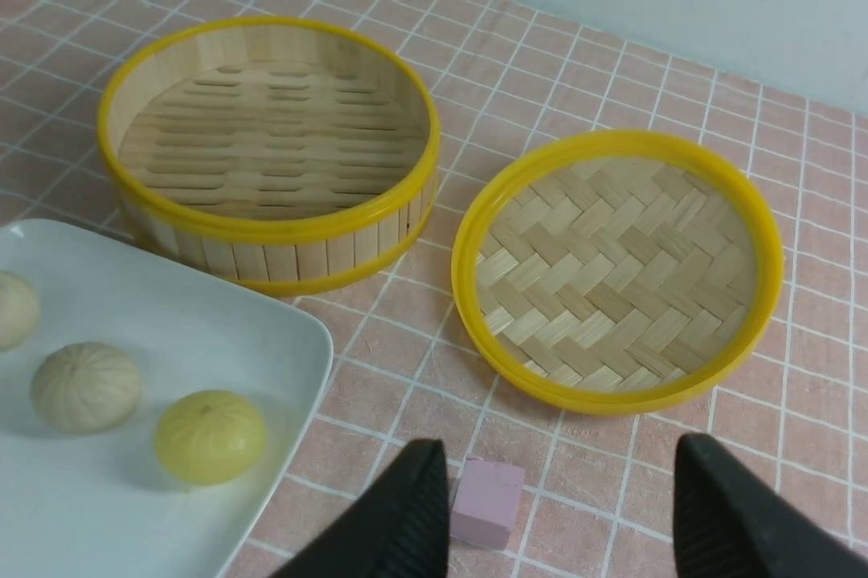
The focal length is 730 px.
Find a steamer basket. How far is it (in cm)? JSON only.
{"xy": [269, 121], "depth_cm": 55.8}
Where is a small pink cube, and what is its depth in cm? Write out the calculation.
Position in the image: (484, 514)
Edge pixels: (477, 545), (495, 462)
Size in pixels = sqrt((495 - 477)^2 + (545 - 462)^2) = 85 px
Real size ≈ 4.7 cm
Distance = focal length * real size / size in pixels = 730 * 4.7 / 85 = 40.4 cm
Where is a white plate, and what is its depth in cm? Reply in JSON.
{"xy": [101, 518], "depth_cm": 38.8}
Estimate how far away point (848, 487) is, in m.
0.48
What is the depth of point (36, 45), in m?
0.61
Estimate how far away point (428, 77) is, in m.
0.67
